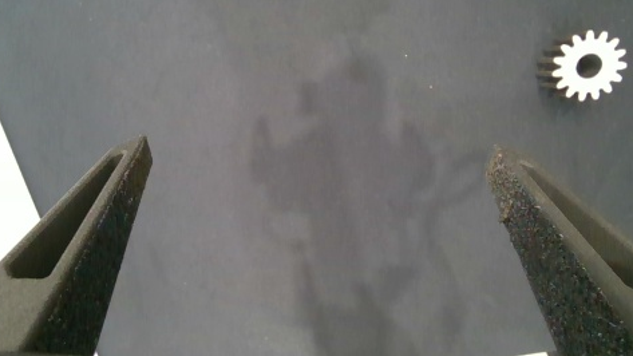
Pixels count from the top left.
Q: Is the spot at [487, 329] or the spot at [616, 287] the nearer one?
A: spot at [616, 287]
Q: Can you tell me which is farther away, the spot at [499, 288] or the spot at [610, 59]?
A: spot at [499, 288]
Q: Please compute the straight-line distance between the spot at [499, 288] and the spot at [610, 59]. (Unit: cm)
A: 17.9
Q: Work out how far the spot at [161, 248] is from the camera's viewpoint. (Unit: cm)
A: 35.8
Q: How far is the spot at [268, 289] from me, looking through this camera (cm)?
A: 36.2
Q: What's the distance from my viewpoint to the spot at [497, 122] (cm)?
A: 32.0
